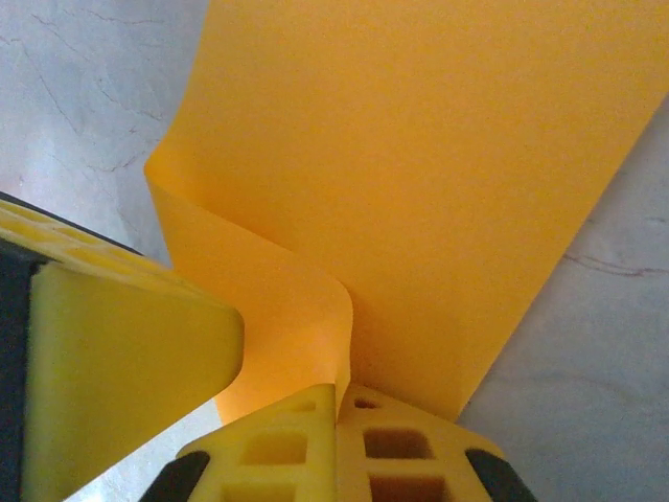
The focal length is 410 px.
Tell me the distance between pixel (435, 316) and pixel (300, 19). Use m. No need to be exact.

about 0.07 m

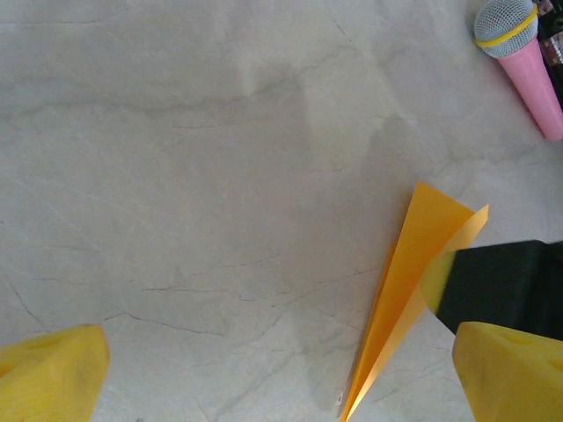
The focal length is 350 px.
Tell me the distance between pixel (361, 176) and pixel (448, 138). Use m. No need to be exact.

about 0.12 m

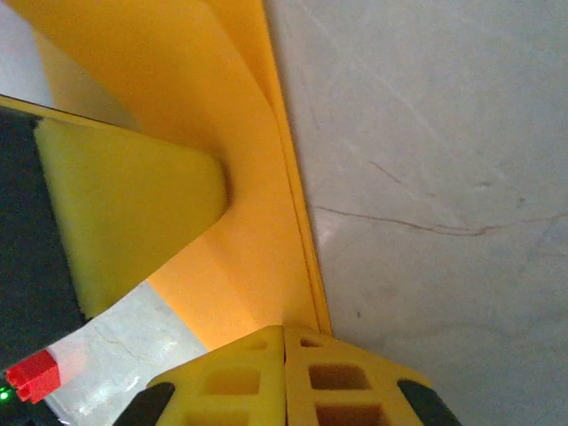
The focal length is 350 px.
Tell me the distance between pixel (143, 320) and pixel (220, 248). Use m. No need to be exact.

about 0.07 m

